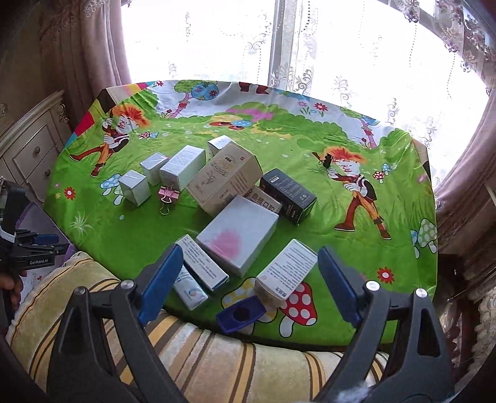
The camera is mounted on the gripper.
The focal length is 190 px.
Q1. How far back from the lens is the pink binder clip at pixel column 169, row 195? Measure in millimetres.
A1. ~273 mm.

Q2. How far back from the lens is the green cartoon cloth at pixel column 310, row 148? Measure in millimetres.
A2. ~428 mm.

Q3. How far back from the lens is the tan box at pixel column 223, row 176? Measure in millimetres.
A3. ~243 mm.

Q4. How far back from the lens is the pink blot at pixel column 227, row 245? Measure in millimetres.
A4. ~212 mm.

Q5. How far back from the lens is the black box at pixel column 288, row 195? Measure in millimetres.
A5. ~264 mm.

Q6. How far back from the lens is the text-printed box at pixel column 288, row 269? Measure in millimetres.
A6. ~188 mm.

